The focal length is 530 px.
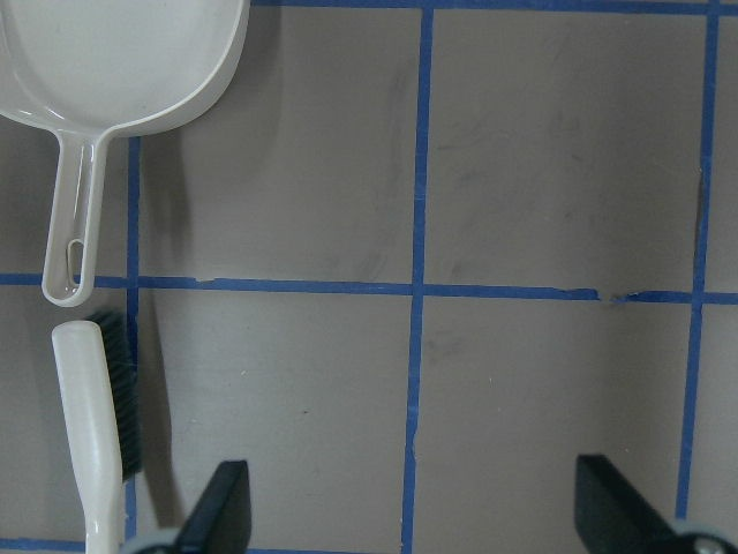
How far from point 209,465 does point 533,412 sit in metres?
0.285

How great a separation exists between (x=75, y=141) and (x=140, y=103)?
2.82 inches

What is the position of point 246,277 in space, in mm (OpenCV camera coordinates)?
(-111, 4, 454)

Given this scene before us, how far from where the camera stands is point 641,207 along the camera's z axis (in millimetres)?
445

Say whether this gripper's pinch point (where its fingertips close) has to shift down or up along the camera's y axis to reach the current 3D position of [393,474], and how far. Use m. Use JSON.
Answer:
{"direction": "down", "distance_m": 0.115}

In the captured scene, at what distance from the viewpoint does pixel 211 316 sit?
1.499 feet

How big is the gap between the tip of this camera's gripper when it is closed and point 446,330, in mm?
299

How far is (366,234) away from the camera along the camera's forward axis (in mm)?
450

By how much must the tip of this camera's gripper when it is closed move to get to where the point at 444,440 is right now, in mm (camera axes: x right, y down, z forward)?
(48, 84, 301)

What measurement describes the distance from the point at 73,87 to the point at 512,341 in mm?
428

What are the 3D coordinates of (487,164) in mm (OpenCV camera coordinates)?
(93, -91, 445)

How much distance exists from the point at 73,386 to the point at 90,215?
0.448 feet

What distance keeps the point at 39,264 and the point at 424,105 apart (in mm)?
356

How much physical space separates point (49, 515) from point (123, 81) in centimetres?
38.6

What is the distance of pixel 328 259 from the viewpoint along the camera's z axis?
452mm

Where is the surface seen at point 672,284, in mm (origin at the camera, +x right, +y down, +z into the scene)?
(251, 9, 449)

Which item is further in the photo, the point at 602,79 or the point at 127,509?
the point at 127,509

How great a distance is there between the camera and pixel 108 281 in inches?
17.97

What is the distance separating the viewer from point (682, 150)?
44.2 cm

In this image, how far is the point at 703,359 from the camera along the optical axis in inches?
17.82

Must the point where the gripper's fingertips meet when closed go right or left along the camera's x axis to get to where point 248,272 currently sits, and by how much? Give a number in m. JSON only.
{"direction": "left", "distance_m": 0.119}

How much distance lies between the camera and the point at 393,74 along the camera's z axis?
44.1 centimetres

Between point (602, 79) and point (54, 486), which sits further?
point (54, 486)

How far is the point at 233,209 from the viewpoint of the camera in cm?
45.1
